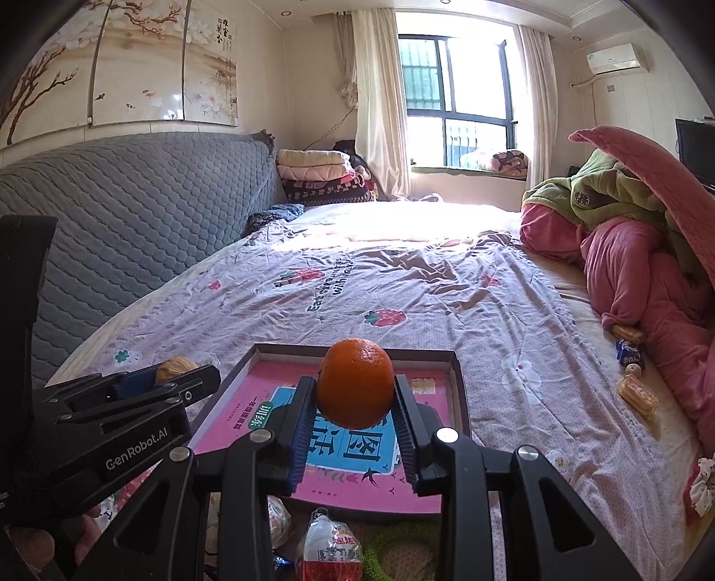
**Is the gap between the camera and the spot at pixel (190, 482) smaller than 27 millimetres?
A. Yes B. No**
B. No

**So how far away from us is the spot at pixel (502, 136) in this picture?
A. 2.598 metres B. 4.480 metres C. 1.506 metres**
A. 2.598 metres

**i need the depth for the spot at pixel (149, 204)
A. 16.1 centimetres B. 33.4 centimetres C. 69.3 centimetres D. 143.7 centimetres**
C. 69.3 centimetres

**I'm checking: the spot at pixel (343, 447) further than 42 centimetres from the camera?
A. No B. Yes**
A. No

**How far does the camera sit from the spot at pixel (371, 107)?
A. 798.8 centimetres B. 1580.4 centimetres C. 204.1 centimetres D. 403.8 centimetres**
C. 204.1 centimetres

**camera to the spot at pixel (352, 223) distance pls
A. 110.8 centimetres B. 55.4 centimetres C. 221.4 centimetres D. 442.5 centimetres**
A. 110.8 centimetres

